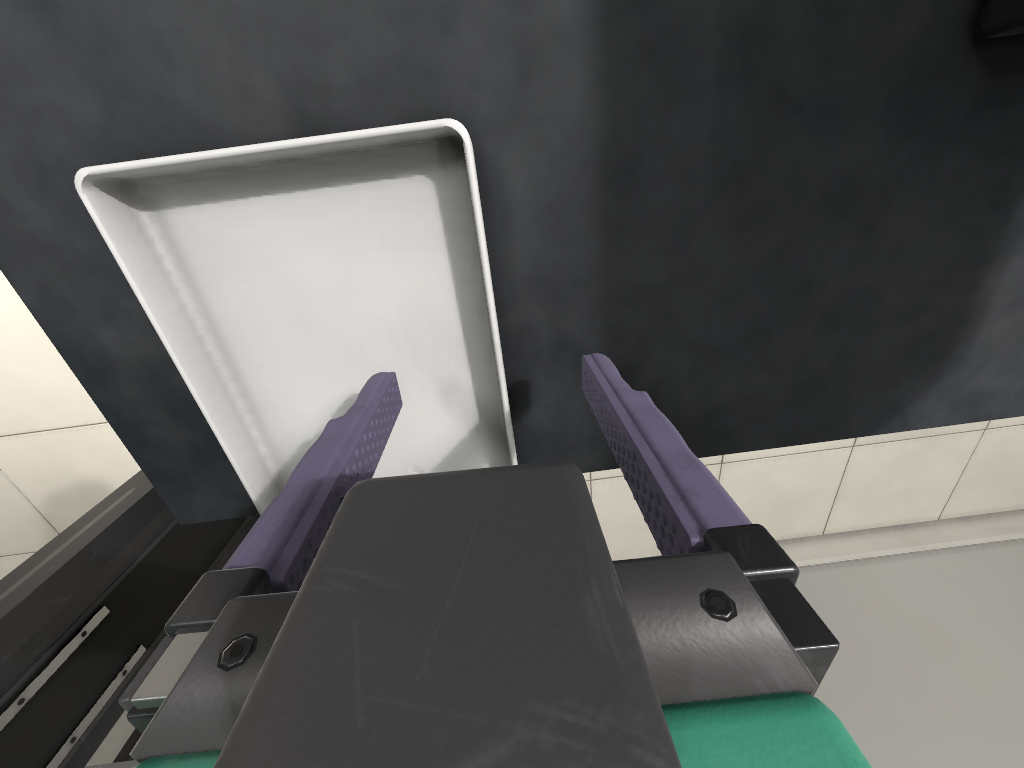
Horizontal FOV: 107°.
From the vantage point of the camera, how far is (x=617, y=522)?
1.242m

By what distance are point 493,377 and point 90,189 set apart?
0.179 m

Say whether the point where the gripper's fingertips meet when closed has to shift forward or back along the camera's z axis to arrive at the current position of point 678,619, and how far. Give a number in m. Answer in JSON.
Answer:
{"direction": "back", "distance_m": 0.116}

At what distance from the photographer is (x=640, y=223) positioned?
0.180m

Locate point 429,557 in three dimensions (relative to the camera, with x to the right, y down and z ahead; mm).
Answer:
(-8, 17, 38)

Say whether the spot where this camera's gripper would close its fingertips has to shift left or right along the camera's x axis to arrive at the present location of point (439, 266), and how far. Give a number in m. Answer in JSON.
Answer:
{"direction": "left", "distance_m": 0.025}

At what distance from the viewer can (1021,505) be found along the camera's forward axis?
1.309 metres

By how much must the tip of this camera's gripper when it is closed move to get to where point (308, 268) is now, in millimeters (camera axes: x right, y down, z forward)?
(-87, -53, 10)

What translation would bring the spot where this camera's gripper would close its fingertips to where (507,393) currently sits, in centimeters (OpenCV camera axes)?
(0.7, 0.7, 3.9)

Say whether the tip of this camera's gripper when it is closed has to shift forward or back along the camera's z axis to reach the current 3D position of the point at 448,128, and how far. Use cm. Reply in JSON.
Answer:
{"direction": "back", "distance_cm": 2.8}

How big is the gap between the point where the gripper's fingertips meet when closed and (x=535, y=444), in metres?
0.080

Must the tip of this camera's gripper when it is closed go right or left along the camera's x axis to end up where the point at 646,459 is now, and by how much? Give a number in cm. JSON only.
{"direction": "right", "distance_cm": 4.5}

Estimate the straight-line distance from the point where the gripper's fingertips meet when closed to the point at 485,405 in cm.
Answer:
5.0

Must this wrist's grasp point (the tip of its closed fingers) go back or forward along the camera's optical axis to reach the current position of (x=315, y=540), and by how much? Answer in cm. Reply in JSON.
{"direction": "back", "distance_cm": 8.2}

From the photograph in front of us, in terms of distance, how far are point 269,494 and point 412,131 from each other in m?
0.208

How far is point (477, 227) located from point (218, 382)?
157 millimetres

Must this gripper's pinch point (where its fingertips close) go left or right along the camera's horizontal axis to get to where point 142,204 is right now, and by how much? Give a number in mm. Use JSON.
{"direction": "left", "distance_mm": 150}

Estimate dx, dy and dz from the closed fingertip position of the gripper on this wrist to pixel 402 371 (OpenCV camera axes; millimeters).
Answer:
(-50, -5, 36)

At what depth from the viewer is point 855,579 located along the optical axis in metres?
1.183

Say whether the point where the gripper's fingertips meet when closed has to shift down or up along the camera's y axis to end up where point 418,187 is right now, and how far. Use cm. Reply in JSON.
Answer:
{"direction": "up", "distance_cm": 8.4}
